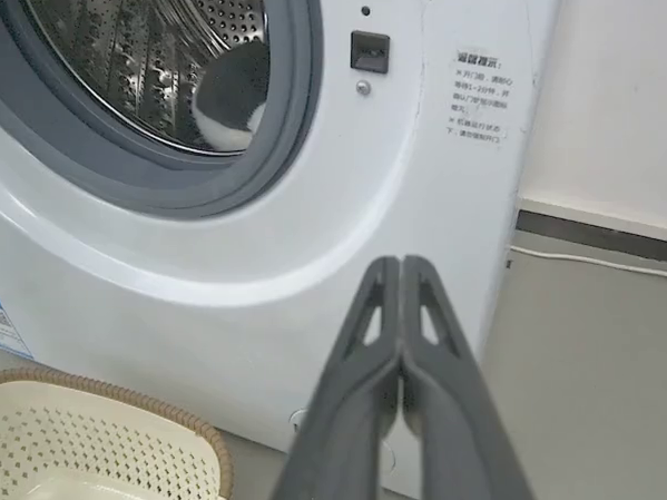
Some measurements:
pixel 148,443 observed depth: 55.4 centimeters.
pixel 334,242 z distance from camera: 40.3 centimeters.
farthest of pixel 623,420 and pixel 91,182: Pixel 623,420.
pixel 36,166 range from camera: 50.4 centimeters.
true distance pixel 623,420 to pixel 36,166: 69.9 centimeters.
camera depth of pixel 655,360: 71.3 centimeters.
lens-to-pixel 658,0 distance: 64.5 centimeters.
